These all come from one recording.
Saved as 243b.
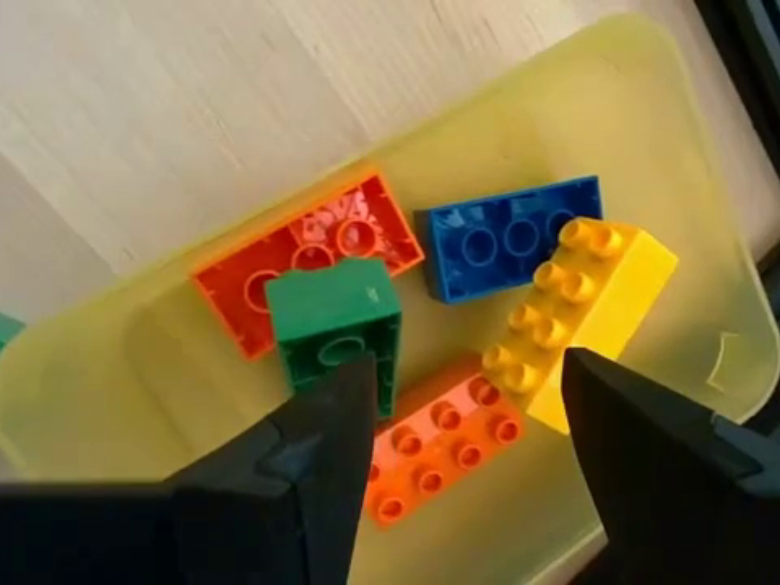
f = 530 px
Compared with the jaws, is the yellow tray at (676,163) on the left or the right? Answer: right
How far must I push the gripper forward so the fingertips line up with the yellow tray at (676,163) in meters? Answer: 0.069 metres
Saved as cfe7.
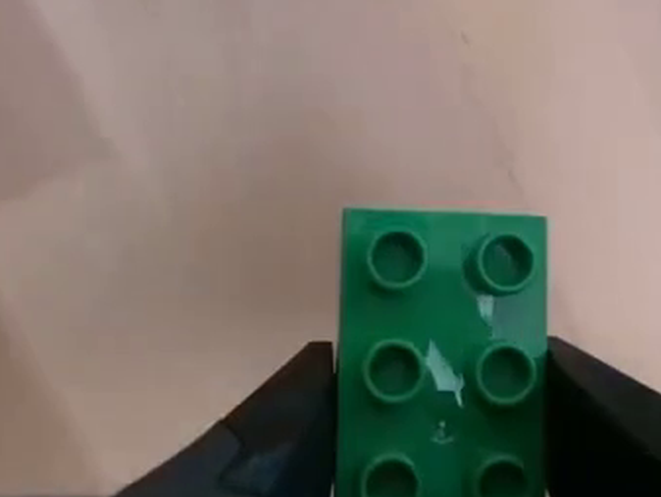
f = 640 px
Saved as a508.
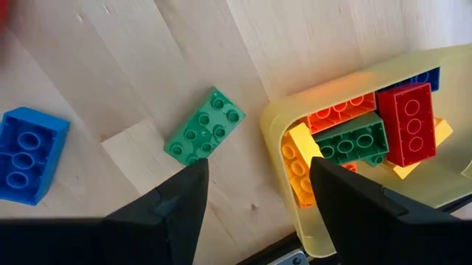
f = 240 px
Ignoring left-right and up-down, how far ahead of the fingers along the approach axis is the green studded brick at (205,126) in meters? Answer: 0.080 metres
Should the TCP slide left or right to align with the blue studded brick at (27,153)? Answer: left
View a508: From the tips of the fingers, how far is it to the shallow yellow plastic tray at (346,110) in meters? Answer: 0.141 metres
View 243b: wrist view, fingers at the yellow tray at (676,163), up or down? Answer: up
